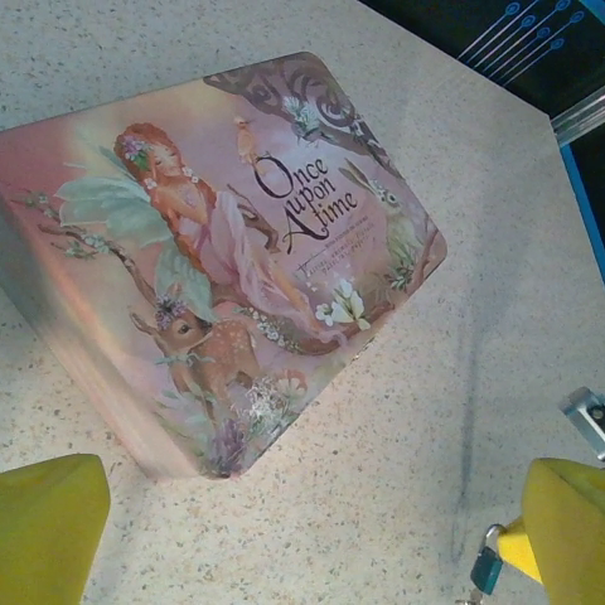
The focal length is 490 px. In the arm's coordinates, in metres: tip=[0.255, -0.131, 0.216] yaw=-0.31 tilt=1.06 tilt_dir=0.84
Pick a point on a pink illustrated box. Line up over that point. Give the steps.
Pink illustrated box: at (204, 240)
Going straight down, the gripper lands at: (72, 513)
Offset right in the image ≈ 0.019 m
Offset up in the image ≈ 0.122 m
Image right, in the arm's axes = (cos(yaw), sin(yaw)) = (cos(-0.31), sin(-0.31)) = (0.952, -0.305)
Image up, in the arm's axes = (-sin(yaw), cos(yaw)) = (0.305, 0.952)
Move = offset right × image right + offset up × image up = 0.019 × (0.952, -0.305) + 0.122 × (0.305, 0.952) = (0.055, 0.110) m
Target = tip + move = (0.255, -0.131) + (0.055, 0.110) = (0.310, -0.021) m
Distance to move = √(0.055² + 0.110²) = 0.123 m
Lined up already (within 0.02 m)? 0.123 ≥ 0.02, so no
